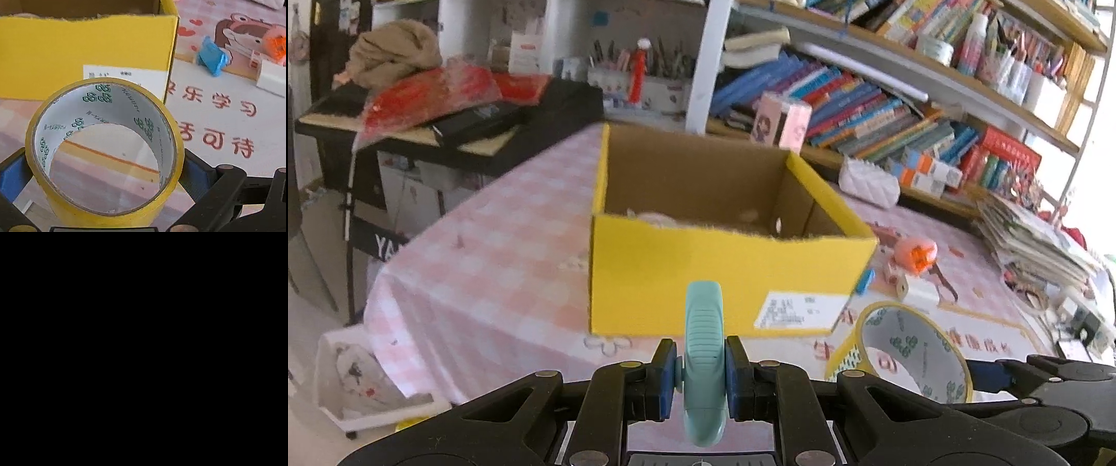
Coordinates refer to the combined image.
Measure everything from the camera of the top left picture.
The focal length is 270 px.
what is distance of the white block at (274, 78) to the camera
Use mm. Answer: 338 mm from the camera.
What is the depth value of the orange-pink toy at (282, 40)? Use mm. Answer: Around 357 mm.
Is the point at (86, 69) set back farther from the camera than the blue packet at (212, 60)? Answer: No
What's the depth of the open yellow cardboard box at (69, 49) in this frame? Use mm. Answer: Maybe 253 mm.
how far away is the point at (9, 180) from the camera in this shot
Use mm. Answer: Maybe 99 mm.
The point at (127, 71) vs the point at (221, 109): is the first one nearer the camera? Answer: Yes
